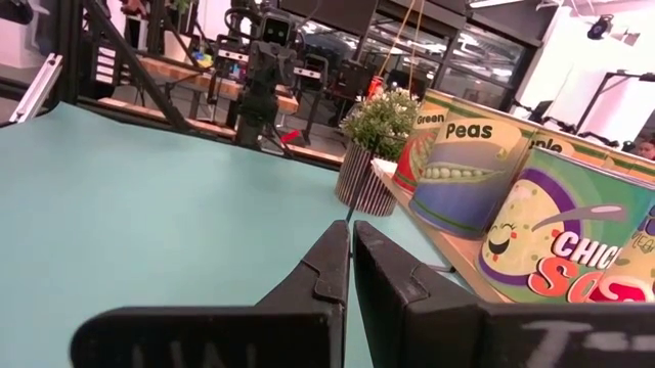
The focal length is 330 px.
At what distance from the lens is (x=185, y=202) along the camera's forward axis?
1.536ft

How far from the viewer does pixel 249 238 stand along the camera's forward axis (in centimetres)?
43.5

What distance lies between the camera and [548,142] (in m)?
0.26

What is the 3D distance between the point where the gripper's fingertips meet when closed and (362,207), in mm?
525

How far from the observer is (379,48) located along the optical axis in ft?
15.95

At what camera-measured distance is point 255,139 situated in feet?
2.44

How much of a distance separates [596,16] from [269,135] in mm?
5300

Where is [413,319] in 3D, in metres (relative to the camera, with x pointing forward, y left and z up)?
(0.056, -0.015, -0.023)

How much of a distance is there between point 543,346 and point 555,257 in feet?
0.56

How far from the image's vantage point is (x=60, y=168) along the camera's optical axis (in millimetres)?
452

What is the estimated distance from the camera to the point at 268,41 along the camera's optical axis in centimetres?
55.9

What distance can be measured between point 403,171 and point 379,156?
0.899ft

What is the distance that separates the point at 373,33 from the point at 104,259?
510.2cm

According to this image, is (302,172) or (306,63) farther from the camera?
(302,172)

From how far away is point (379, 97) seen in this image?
622 mm

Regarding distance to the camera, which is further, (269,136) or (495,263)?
(269,136)

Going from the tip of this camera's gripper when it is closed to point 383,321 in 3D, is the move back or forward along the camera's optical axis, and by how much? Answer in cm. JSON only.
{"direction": "back", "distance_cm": 3.6}

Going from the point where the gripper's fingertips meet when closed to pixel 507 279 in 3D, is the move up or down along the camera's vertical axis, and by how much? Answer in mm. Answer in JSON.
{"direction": "down", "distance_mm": 37}

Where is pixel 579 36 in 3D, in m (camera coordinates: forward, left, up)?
(4.275, -3.297, 1.910)

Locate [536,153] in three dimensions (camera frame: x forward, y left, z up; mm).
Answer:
(192, -122, 17)

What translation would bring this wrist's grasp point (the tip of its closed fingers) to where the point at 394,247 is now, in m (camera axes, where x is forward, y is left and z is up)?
(-0.025, -0.007, 0.002)

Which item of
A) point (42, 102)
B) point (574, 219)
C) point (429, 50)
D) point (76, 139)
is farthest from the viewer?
point (429, 50)

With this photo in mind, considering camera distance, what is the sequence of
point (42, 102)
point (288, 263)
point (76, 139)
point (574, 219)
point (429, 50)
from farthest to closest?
point (429, 50) → point (42, 102) → point (76, 139) → point (288, 263) → point (574, 219)

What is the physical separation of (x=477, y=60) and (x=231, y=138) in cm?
506.4

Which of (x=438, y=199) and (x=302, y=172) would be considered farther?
(x=302, y=172)

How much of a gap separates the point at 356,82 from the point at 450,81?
1467 millimetres

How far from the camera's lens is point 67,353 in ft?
0.77
